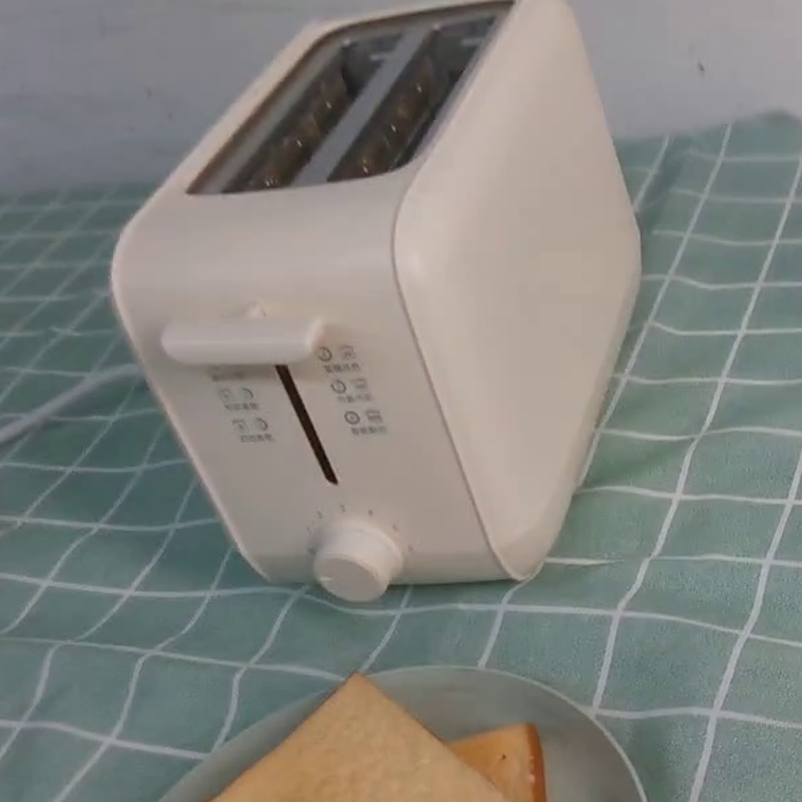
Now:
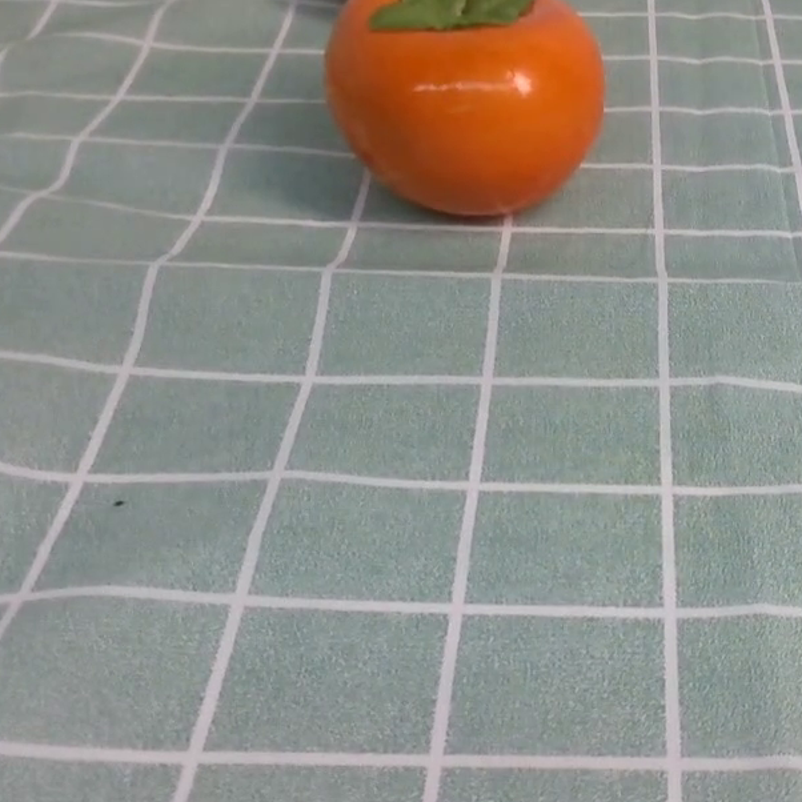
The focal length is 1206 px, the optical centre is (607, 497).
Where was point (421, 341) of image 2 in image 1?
out of view
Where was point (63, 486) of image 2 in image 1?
out of view
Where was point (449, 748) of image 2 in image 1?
out of view
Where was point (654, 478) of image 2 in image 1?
out of view
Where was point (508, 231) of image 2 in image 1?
out of view
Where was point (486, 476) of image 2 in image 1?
out of view
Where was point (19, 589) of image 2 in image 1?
out of view
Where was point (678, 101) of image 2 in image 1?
out of view
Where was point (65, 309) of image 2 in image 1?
[784, 777]
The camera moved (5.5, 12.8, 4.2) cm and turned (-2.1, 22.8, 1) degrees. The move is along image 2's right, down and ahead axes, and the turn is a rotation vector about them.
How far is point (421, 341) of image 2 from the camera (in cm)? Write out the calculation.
Match in image 1: out of view, so can't triangulate
Depth by eye ≈ 33.5 cm
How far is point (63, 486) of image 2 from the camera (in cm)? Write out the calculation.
Match in image 1: out of view, so can't triangulate
Depth by eye ≈ 29.6 cm
